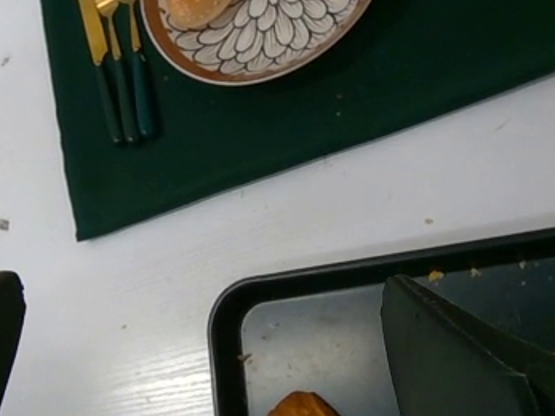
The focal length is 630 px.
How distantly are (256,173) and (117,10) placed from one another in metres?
0.217

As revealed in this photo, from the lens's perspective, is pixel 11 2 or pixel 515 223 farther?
pixel 11 2

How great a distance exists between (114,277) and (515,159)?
12.64 inches

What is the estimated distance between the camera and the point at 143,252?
515 mm

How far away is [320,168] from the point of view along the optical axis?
0.476 metres

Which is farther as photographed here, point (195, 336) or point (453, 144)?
point (195, 336)

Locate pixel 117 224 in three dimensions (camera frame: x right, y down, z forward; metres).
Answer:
(-0.135, 0.014, 0.519)

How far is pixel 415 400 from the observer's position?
122 mm

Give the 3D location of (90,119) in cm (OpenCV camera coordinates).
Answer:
(-16.7, -7.9, 54.7)

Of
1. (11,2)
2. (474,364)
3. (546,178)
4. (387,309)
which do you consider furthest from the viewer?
(11,2)

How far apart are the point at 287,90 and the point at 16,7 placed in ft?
1.074

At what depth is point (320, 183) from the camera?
0.474 meters

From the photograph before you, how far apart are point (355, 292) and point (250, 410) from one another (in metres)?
0.116

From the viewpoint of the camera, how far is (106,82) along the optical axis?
0.545m

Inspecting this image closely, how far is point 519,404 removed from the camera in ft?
0.254

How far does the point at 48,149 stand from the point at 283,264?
0.258 metres

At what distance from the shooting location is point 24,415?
1.717 ft

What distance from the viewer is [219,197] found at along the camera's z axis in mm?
500

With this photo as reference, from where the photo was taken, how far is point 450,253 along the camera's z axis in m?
0.413

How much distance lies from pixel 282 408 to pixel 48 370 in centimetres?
21.8

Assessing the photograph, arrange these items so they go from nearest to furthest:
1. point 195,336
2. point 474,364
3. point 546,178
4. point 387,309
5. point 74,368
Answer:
1. point 474,364
2. point 387,309
3. point 546,178
4. point 195,336
5. point 74,368

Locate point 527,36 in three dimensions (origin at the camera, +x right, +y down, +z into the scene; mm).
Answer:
(167, -115, 435)

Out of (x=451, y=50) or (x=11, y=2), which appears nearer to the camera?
(x=451, y=50)
